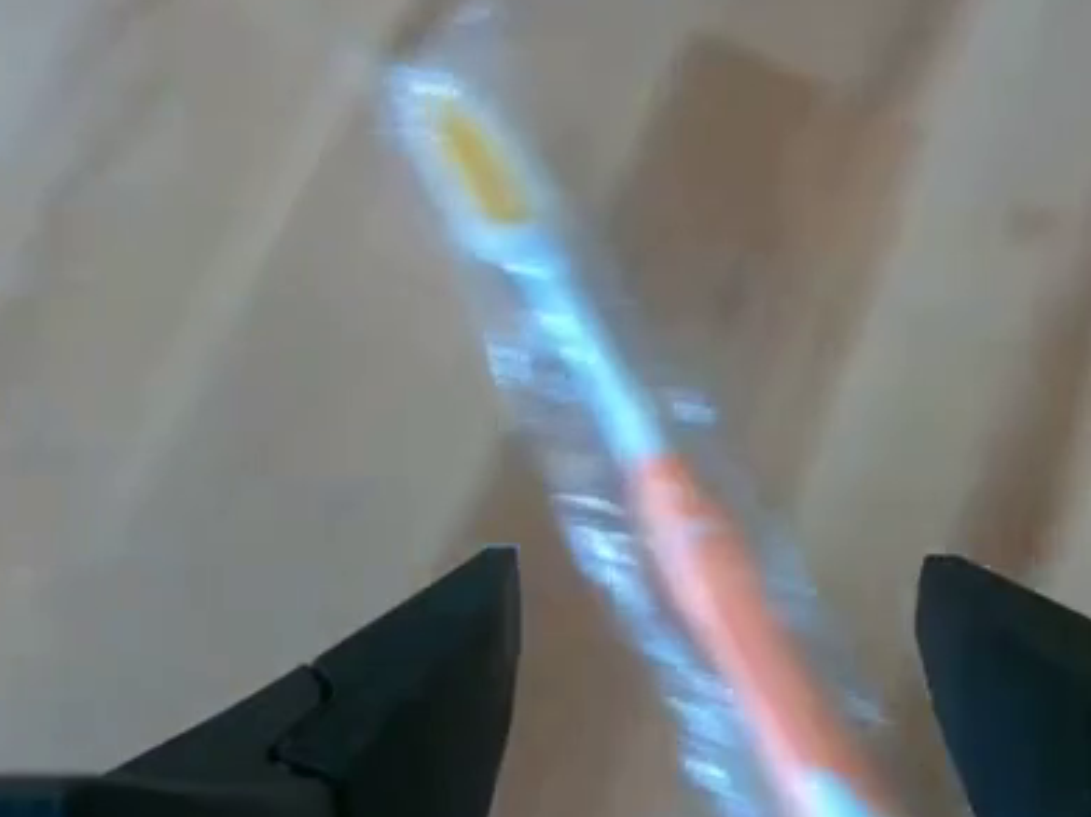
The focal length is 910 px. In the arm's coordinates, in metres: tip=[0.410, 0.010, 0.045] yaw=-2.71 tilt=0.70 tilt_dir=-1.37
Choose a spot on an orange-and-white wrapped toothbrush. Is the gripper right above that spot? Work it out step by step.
Orange-and-white wrapped toothbrush: pixel (661, 583)
Spot straight below the gripper: (676, 634)
Gap right in the picture ~ -0.002 m
Gap up in the picture ~ 0.008 m
Picture right, in the arm's axes = (cos(yaw), sin(yaw)) = (cos(-2.71), sin(-2.71)) = (-0.908, -0.418)
Picture up, in the arm's axes = (-sin(yaw), cos(yaw)) = (0.418, -0.908)
Move = gap right * picture right + gap up * picture up = -0.002 * (-0.908, -0.418) + 0.008 * (0.418, -0.908) = (0.005, -0.006) m
Target = tip + move = (0.410, 0.010) + (0.005, -0.006) = (0.415, 0.004) m
Length of the move = sqrt(0.005**2 + (-0.006)**2) = 0.008 m
Lined up (within 0.02 m)? 0.008 < 0.02, so yes
